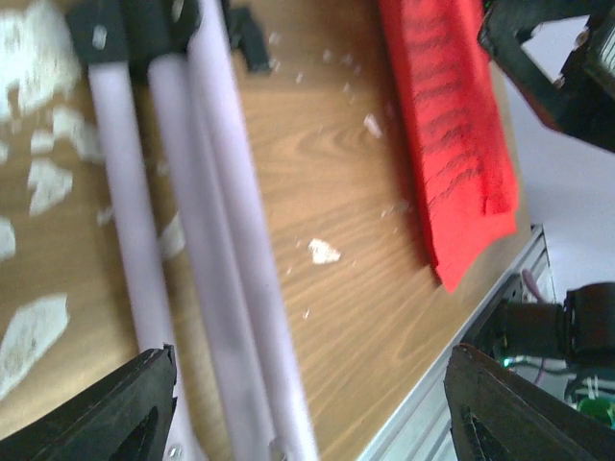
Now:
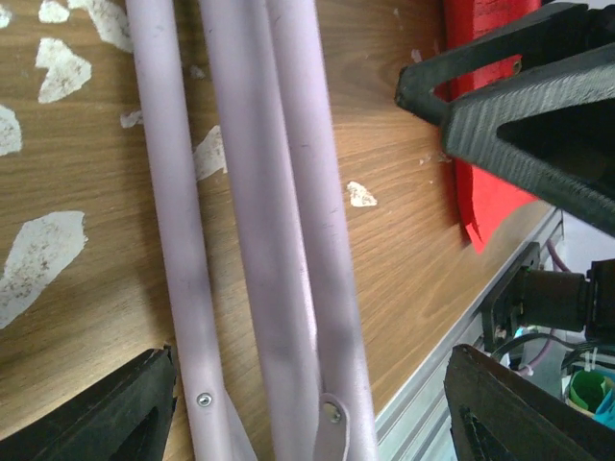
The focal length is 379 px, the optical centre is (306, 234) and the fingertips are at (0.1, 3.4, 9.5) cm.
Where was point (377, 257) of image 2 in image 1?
[344, 307]
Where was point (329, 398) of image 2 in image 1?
[277, 445]
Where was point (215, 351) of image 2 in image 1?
[184, 407]
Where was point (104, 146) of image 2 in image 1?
[83, 240]
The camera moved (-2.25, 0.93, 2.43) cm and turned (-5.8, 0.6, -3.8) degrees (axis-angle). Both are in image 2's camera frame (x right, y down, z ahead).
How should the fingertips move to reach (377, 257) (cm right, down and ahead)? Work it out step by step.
In image 1: (344, 307)
Lens distortion: small
Corrected for the turn = (344, 307) rotated by (5.8, -0.6, 3.8) degrees = (336, 270)
Parallax in x = 336 − 377 = -41 px
Pixels from centre = 336 − 306 = 30 px
Depth = (focal length × move right − pixels from centre × move ahead) / parallax = (379 × (-2.25) − 30 × 2.43) / (-41) = (-852.75 − 72.9) / (-41) = -925.65 / (-41) = 22.6 cm
Right of the camera = (x − centre x) × depth / focal length = (377 − 306) × 22.6 / 379 = 4.2 cm
Down from the camera = (y − centre y) × depth / focal length = (257 − 234) × 22.6 / 379 = 1.4 cm
Offset = (right, down, depth) − fingertips = (4.2, 1.4, 22.6) − (0.1, 3.4, 9.5) = (4.1, -2.0, 13.1) cm
Between the fingers? no
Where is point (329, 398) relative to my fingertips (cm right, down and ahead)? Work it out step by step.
In image 1: (277, 445)
Lens distortion: small
Corrected for the turn = (277, 445) rotated by (5.8, -0.6, 3.8) degrees = (262, 395)
Parallax in x = 262 − 329 = -67 px
Pixels from centre = 262 − 306 = -44 px
Depth = (focal length × move right − pixels from centre × move ahead) / parallax = (379 × (-2.25) − (-44) × 2.43) / (-67) = (-852.75 − (-106.92)) / (-67) = -745.83 / (-67) = 11.1 cm
Right of the camera = (x − centre x) × depth / focal length = (329 − 306) × 11.1 / 379 = 0.7 cm
Down from the camera = (y − centre y) × depth / focal length = (398 − 234) × 11.1 / 379 = 4.8 cm
Offset = (right, down, depth) − fingertips = (0.7, 4.8, 11.1) − (0.1, 3.4, 9.5) = (0.6, 1.4, 1.6) cm
Between the fingers? no
